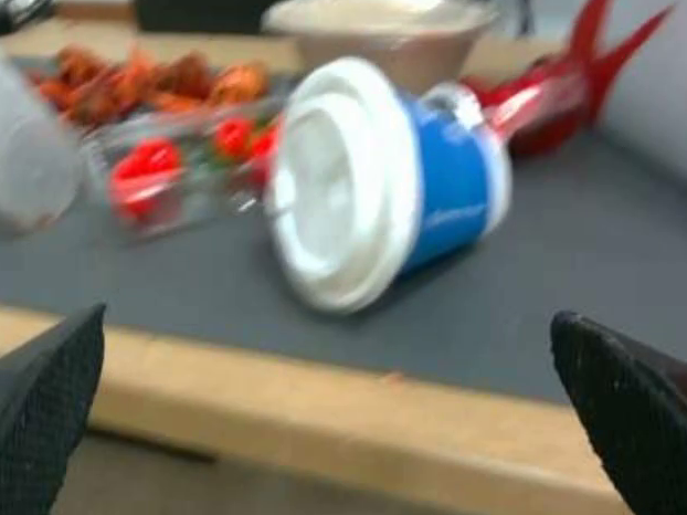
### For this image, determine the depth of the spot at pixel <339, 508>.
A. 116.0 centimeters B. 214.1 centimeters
A

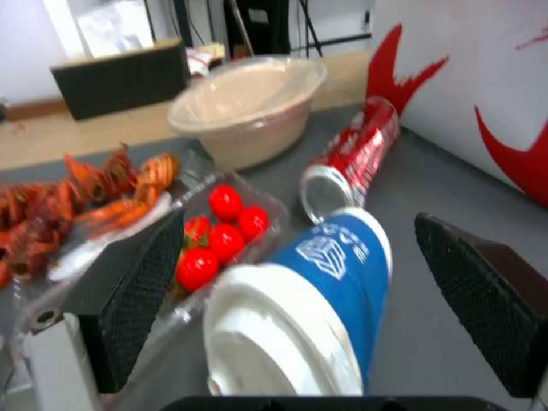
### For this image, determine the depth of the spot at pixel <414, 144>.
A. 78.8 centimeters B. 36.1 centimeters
B

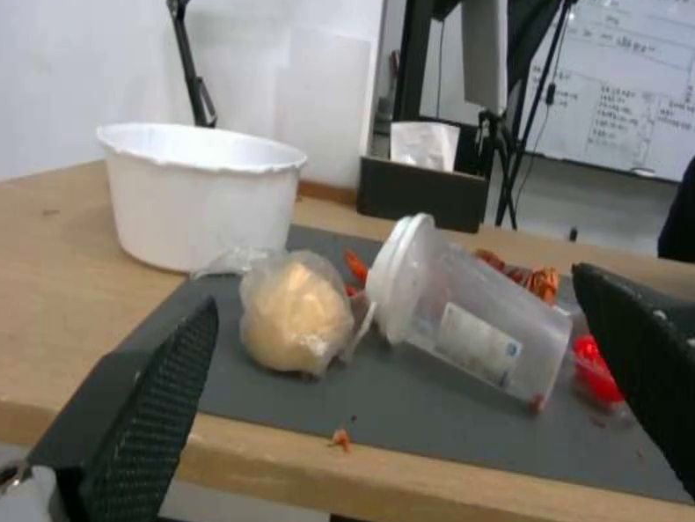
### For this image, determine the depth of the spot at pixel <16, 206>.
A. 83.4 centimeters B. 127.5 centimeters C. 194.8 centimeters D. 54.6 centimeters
D

